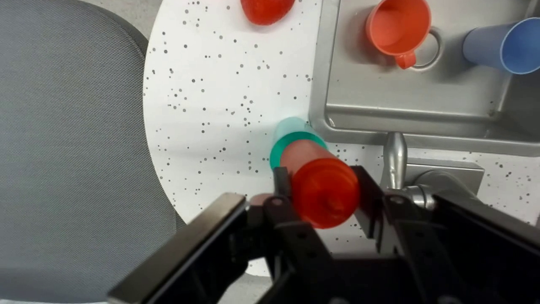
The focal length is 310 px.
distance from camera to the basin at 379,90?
13.9 inches.
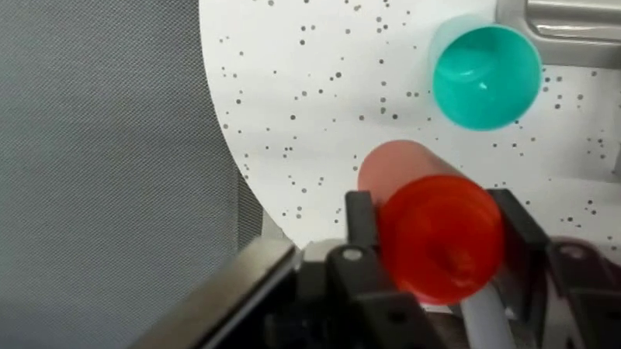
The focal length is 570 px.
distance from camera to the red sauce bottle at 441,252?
5.9 inches.
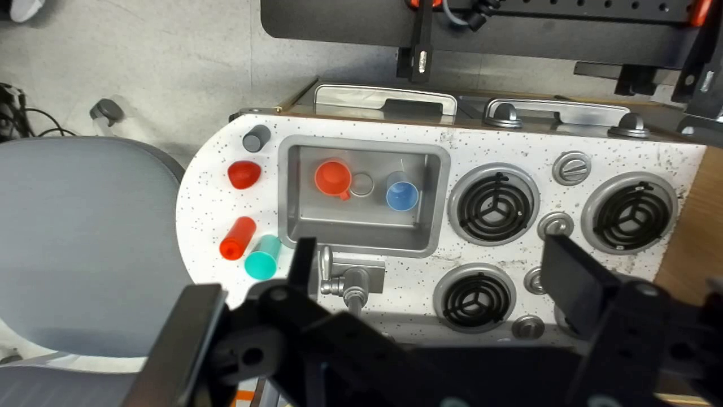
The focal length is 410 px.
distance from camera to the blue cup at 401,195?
25.0 inches.
